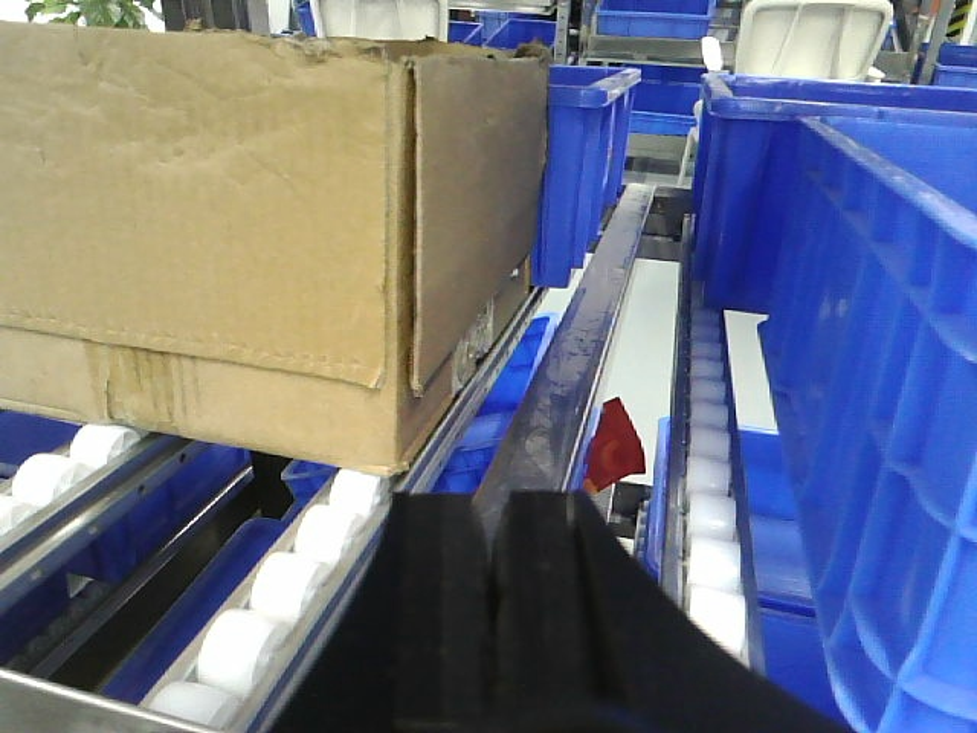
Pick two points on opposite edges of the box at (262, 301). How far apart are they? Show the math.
True span ≈ 19.5 cm
Edge pixels: (256, 448), (275, 39)
Span in the image = √((275 - 256)² + (448 - 39)²) = 409 px
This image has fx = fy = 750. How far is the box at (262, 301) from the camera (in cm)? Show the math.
Distance from the camera = focal length × true span / span in the image = 750 × 19.5 / 409 = 35.8 cm
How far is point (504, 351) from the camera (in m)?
0.566
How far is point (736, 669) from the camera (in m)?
0.073
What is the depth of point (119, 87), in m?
0.320
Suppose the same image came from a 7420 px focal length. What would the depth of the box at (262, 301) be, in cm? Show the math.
Distance from the camera = focal length × true span / span in the image = 7420 × 19.5 / 409 = 353.8 cm
